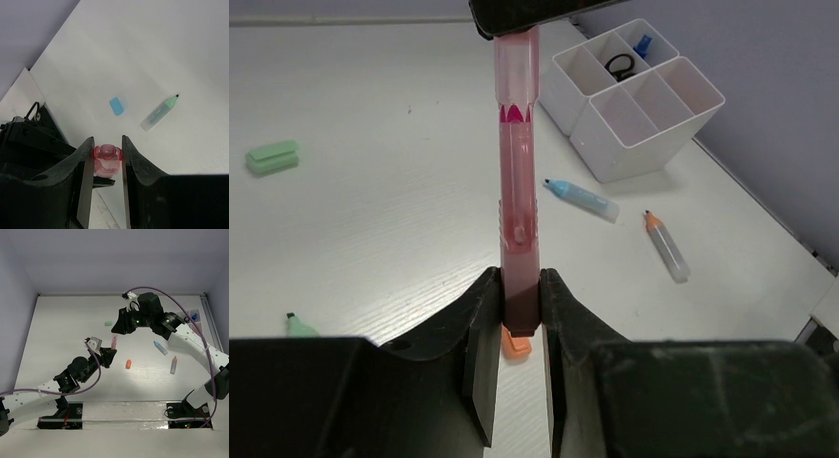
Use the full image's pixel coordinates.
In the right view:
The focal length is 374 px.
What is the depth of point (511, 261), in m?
0.122
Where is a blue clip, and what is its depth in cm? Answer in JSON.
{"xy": [641, 45], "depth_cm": 53.9}
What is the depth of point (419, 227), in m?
0.379
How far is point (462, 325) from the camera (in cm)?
8.8
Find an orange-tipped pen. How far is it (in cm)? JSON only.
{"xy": [668, 245], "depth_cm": 47.1}
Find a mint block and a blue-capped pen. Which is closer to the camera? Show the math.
Mint block: pixel (274, 155), depth ≈ 35.3 cm
Blue-capped pen: pixel (581, 198), depth ≈ 46.8 cm
Comparison: 35.3 < 46.8
Answer: mint block
